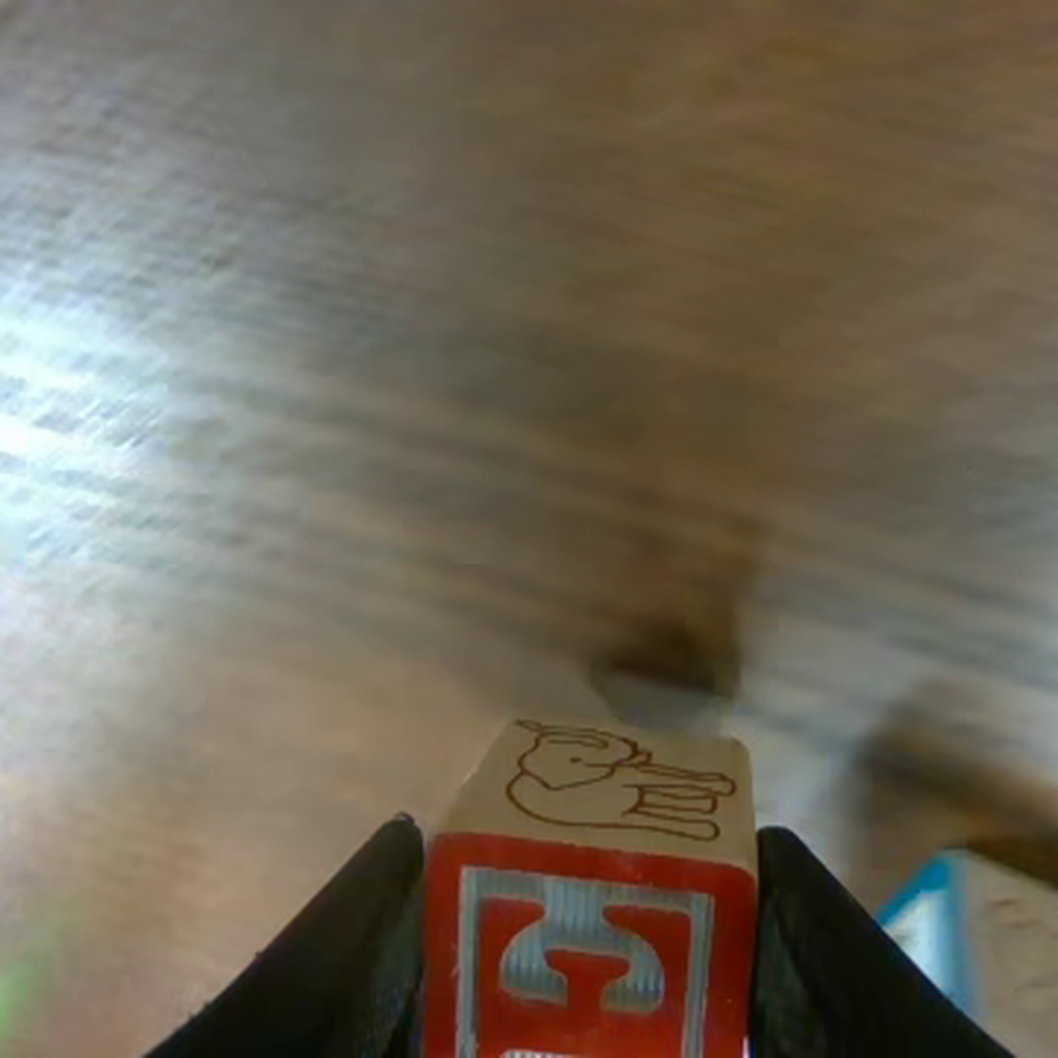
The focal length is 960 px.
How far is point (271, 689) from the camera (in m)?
0.132
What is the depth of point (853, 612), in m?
0.103
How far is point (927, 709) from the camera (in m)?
0.108
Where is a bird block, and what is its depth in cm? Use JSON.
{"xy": [595, 841], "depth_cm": 7.8}
